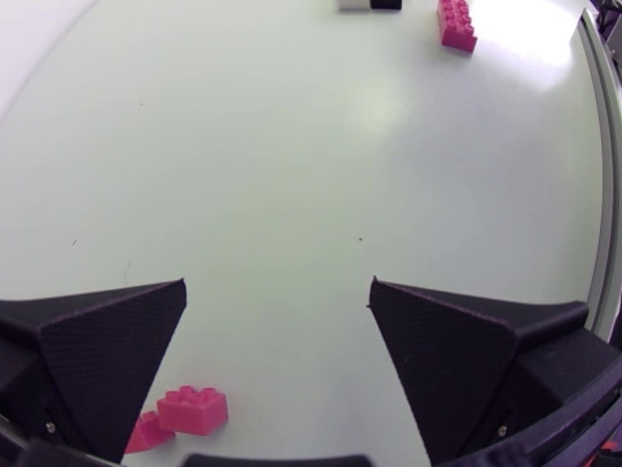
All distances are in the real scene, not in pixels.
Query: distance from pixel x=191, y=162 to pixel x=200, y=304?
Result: about 10.4 centimetres
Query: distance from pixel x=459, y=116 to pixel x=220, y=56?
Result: about 21.4 centimetres
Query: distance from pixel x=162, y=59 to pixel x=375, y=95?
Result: about 22.5 centimetres
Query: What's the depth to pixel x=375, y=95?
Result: about 19.7 centimetres
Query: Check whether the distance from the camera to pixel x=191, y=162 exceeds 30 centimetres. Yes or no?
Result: no
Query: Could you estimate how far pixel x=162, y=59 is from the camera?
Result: about 24.3 centimetres
